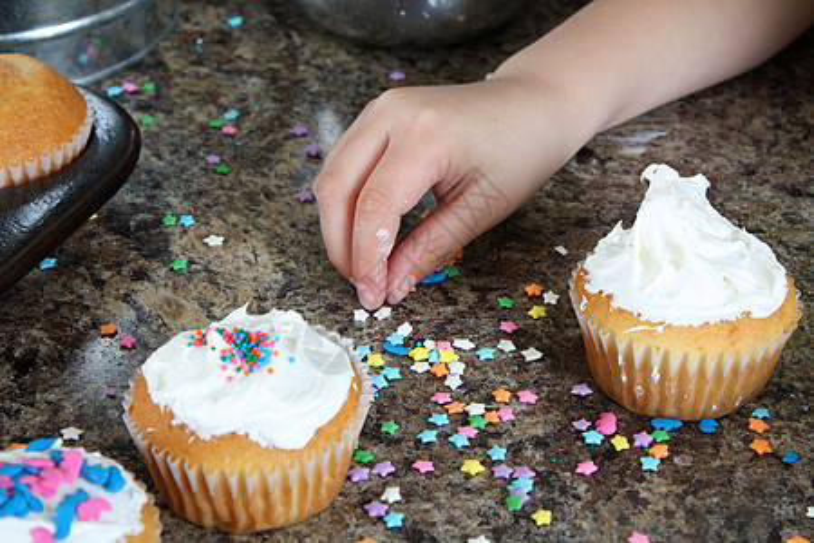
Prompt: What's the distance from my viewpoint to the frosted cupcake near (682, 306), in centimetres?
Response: About 47 cm

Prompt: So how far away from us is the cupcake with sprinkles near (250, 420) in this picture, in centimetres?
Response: About 44 cm

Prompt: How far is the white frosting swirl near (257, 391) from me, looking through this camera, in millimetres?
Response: About 441 mm

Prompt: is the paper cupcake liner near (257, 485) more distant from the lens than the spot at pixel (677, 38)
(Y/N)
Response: N

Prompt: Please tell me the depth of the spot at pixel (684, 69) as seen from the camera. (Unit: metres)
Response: About 0.63 m

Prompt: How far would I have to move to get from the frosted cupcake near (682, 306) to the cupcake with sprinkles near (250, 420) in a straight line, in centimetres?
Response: About 13 cm

